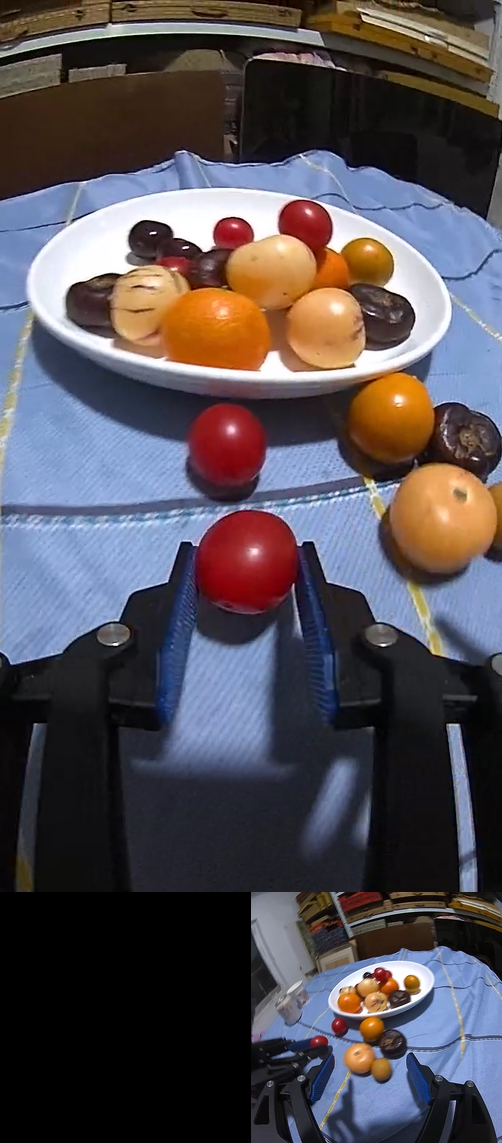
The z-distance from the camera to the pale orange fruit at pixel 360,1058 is 14.4cm.
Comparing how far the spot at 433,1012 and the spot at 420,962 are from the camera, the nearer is the spot at 433,1012.
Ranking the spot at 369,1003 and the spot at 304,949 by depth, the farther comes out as the spot at 304,949.
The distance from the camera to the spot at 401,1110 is 10.3cm.
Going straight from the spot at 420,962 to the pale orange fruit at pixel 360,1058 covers 39.3cm.
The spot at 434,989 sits 25.0cm from the camera.
